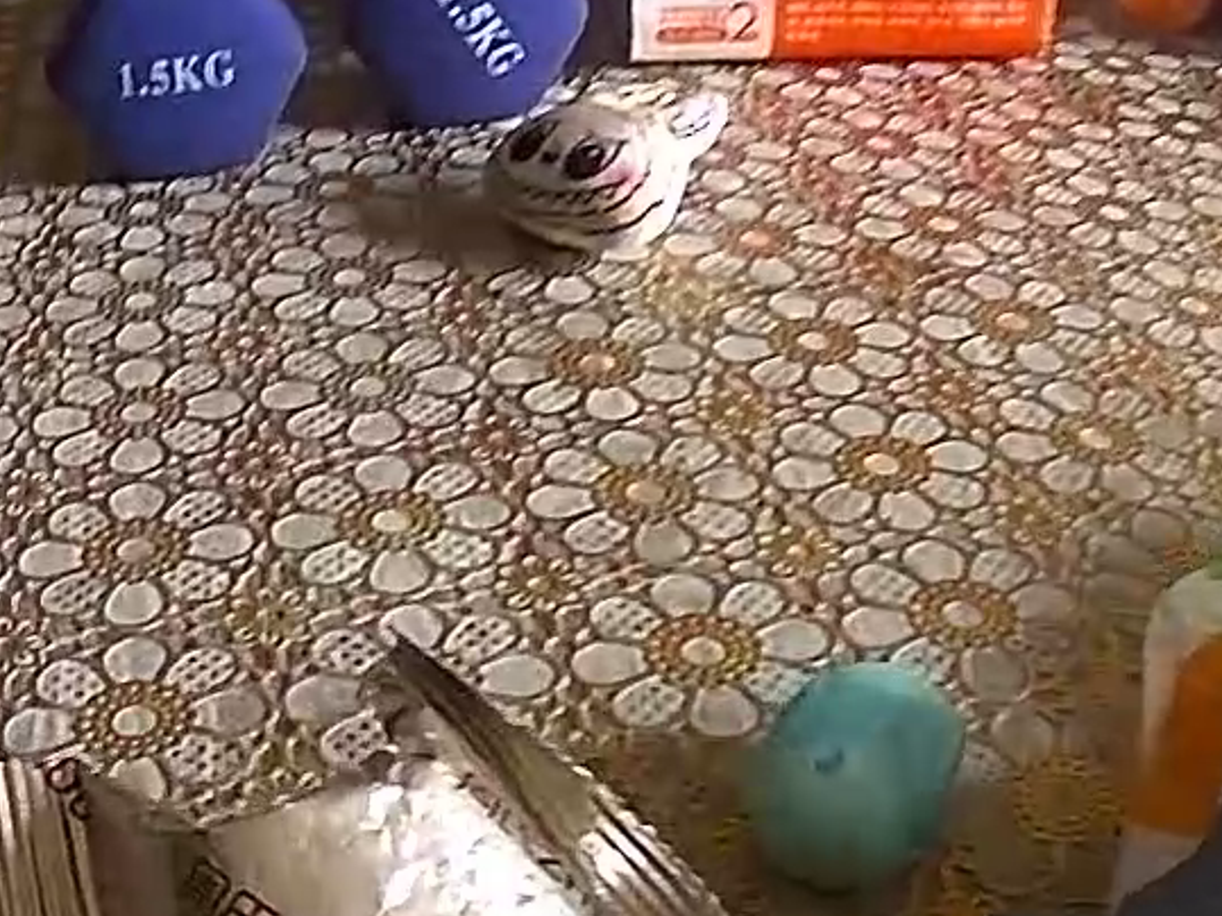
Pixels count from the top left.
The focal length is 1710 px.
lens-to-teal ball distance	23.7 centimetres.
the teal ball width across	3.0 centimetres.
